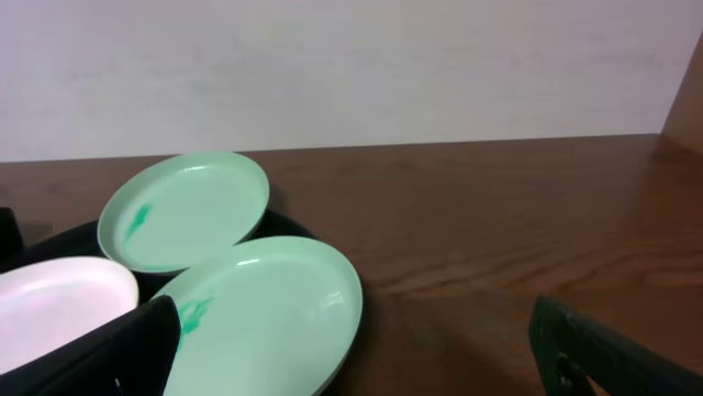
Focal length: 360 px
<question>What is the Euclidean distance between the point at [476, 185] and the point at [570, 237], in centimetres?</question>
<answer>13.4cm</answer>
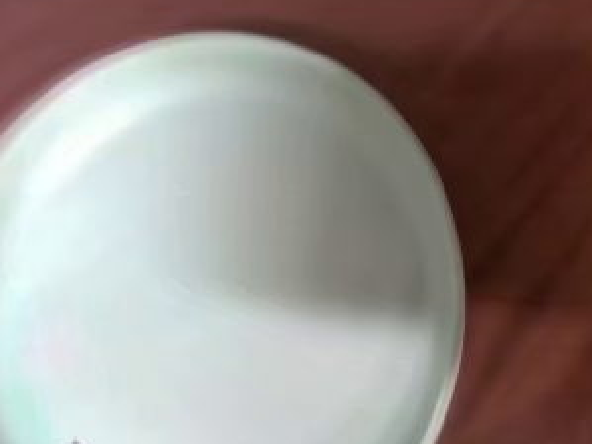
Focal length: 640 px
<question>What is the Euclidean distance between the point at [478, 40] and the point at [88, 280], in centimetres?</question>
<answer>16.3cm</answer>
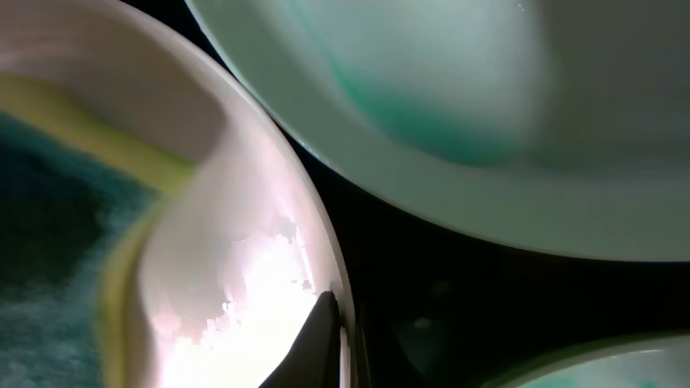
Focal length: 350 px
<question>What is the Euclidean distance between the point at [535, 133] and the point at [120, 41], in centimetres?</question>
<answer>10.6cm</answer>
